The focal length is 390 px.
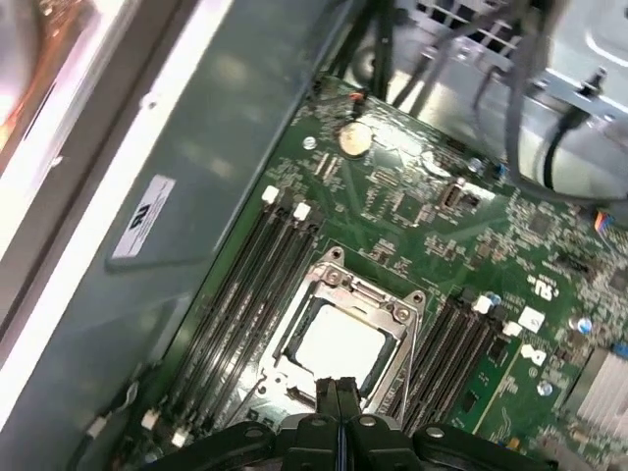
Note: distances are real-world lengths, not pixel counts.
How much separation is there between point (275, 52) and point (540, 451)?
0.789ft

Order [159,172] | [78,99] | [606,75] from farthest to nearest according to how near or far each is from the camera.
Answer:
[606,75]
[159,172]
[78,99]

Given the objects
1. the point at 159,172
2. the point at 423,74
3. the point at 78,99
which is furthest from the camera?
the point at 423,74

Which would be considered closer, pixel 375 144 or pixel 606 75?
pixel 606 75

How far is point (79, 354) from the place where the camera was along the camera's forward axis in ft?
0.441

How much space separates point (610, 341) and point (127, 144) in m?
0.276

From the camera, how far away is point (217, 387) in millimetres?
236

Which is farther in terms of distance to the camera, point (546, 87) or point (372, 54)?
point (372, 54)

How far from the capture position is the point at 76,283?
88mm

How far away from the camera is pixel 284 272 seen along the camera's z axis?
23.5 centimetres

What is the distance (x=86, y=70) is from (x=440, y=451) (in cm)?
12.8

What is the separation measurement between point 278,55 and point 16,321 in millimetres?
138

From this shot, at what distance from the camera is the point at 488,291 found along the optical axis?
9.16 inches

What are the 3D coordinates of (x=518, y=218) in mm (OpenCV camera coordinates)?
(125, -13, 234)

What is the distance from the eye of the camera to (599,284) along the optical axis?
0.232 m

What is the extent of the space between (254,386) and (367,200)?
5.19 inches

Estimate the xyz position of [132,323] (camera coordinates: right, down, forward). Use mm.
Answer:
(-79, 37, 170)

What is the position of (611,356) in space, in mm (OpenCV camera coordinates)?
(175, 69, 225)

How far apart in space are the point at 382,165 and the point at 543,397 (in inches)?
6.71

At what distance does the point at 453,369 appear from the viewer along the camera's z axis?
22.9 centimetres

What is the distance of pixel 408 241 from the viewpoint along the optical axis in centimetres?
23.6

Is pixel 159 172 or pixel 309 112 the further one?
pixel 309 112

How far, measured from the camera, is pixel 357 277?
23.1cm
